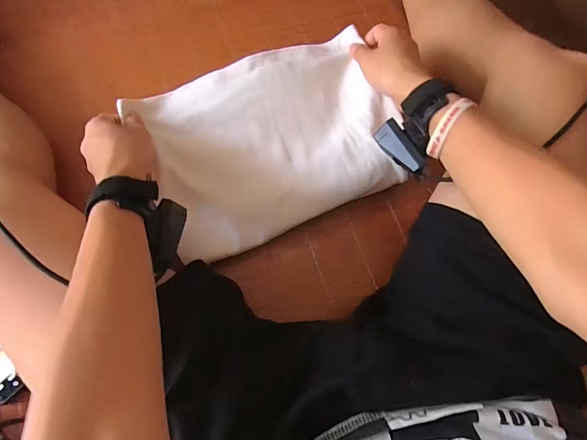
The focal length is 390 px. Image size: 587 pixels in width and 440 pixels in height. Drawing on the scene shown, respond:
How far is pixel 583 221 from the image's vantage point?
0.838ft

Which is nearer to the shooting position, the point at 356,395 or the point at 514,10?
the point at 356,395

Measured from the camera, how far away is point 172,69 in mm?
638

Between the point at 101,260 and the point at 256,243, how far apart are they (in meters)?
0.218

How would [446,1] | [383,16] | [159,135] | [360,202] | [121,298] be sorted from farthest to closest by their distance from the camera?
[383,16] > [446,1] > [360,202] > [159,135] > [121,298]

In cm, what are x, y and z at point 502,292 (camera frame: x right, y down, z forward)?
(19.1, 6.6, 35.4)

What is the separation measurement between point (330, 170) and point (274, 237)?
0.111 meters

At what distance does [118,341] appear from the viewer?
0.828 feet

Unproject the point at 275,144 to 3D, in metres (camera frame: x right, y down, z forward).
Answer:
(-0.023, -0.096, 0.488)

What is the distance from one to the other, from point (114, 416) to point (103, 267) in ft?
0.352

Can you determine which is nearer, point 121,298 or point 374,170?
point 121,298

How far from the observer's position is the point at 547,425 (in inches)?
11.52

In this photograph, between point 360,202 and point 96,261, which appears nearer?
point 96,261

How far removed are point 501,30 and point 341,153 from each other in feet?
0.851

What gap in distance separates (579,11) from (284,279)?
1.587 meters

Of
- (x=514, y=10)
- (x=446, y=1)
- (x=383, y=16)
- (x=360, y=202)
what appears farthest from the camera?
(x=514, y=10)

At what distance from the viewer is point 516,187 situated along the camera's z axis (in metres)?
0.298

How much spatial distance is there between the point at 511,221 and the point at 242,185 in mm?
293

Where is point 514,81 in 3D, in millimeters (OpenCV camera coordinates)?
(259, -163, 453)

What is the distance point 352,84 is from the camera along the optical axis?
504 millimetres

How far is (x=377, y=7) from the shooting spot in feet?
2.227

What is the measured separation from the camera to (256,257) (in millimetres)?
489

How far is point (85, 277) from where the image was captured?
0.905ft
